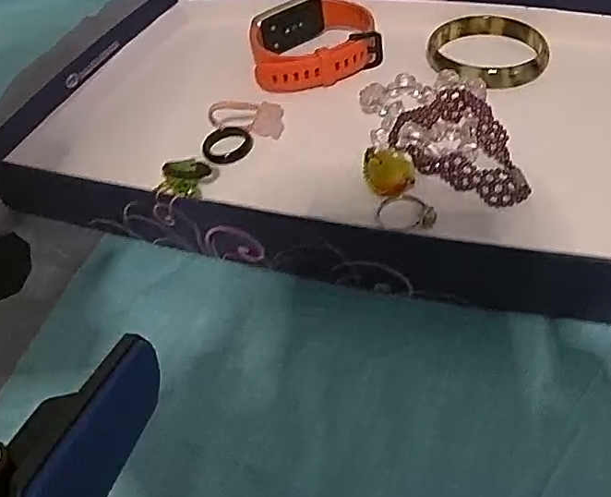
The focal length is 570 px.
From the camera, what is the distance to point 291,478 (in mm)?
147

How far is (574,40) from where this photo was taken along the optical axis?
26.0 cm

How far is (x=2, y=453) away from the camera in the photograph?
74 mm

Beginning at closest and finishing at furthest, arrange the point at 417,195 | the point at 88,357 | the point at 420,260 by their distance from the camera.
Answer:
1. the point at 420,260
2. the point at 88,357
3. the point at 417,195

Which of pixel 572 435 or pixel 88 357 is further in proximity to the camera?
pixel 88 357

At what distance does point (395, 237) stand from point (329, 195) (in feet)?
0.202

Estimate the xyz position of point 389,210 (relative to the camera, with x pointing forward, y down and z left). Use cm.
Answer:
(20.5, -1.4, -3.1)

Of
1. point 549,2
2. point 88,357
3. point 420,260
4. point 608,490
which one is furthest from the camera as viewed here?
point 549,2

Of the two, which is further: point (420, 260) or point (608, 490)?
point (420, 260)

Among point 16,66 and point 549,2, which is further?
point 16,66

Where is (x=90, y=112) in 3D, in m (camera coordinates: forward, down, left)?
(0.277, -0.068, 0.115)

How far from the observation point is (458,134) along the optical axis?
0.698 feet

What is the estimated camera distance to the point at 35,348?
0.191 m

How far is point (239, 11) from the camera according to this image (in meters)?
0.330

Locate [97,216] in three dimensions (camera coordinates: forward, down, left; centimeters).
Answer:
(21.7, -1.1, 8.4)

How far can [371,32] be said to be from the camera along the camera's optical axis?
0.260 metres

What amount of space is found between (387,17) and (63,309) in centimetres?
22.6

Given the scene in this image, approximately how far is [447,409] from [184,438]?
7.7cm

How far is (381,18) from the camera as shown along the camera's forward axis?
0.969 feet

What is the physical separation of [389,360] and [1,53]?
0.402 metres

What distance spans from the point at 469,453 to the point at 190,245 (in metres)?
0.120

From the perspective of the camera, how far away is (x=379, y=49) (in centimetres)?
26.8

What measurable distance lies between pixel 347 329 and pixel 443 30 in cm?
17.8
